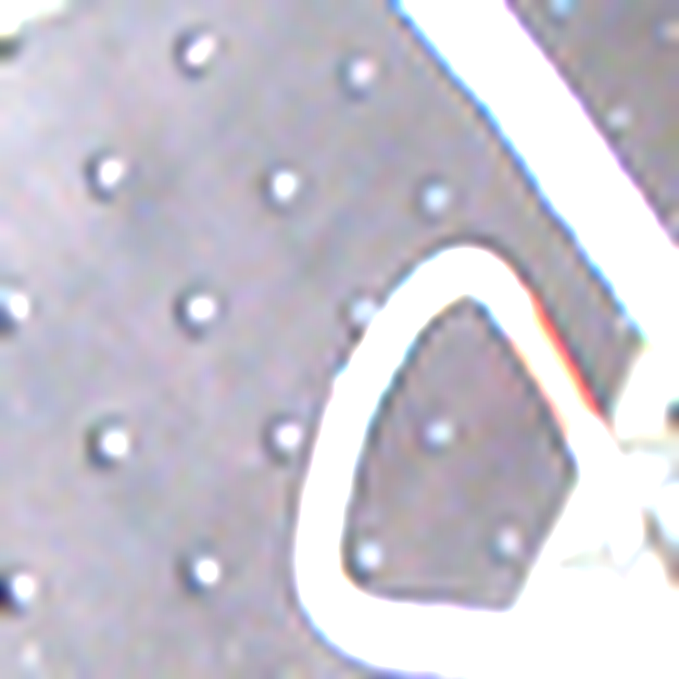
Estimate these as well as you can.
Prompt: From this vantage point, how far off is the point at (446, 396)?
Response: 264mm

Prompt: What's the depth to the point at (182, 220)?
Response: 234mm

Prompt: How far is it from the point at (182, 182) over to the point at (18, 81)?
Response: 33mm

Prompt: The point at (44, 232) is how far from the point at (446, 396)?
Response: 87mm

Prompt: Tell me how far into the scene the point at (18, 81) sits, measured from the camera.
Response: 219mm

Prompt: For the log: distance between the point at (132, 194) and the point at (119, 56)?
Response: 18mm

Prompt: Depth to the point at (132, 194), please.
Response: 229mm

